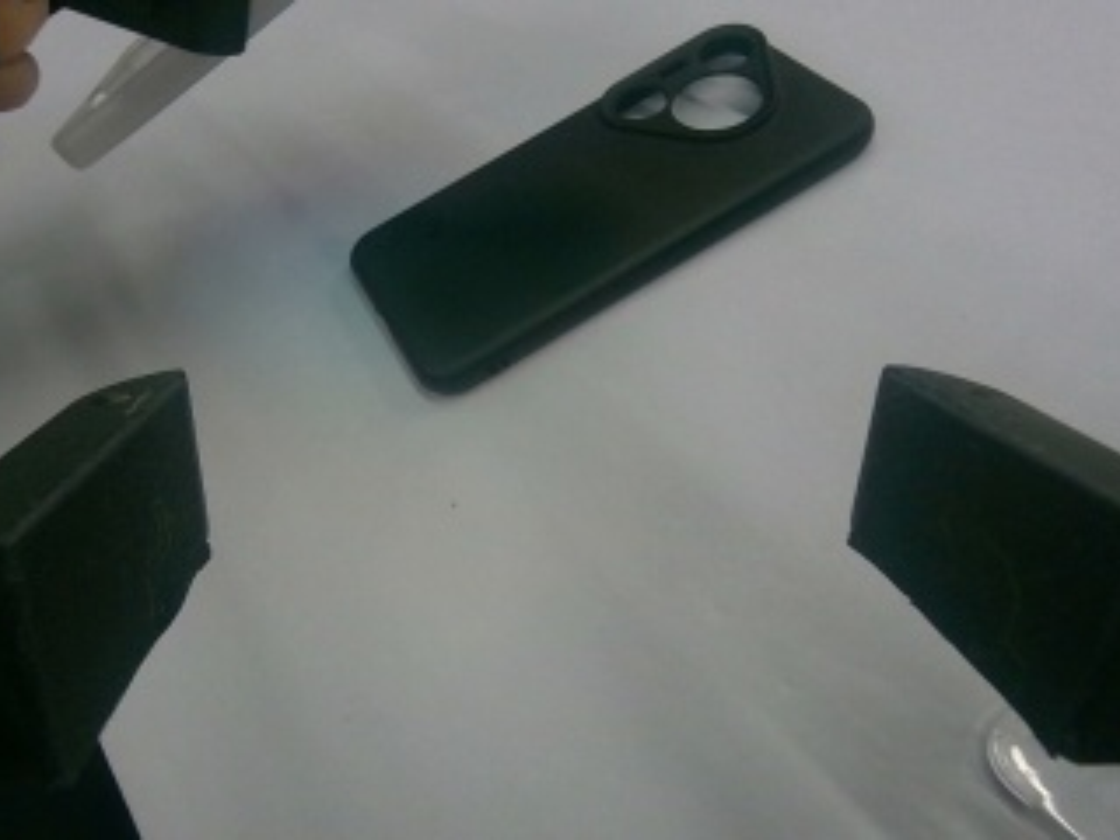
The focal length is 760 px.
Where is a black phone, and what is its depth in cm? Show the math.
Location: (610, 211)
Edge pixels: (389, 328), (816, 73)
Span in pixels = sqrt((816 - 389)**2 + (328 - 73)**2) = 497 px
Actual span ~ 16.2 cm
Depth = focal length * actual span / span in pixels = 760 * 16.2 / 497 = 24.8 cm
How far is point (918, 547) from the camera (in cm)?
8.5
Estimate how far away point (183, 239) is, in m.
0.309
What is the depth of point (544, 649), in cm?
18.4
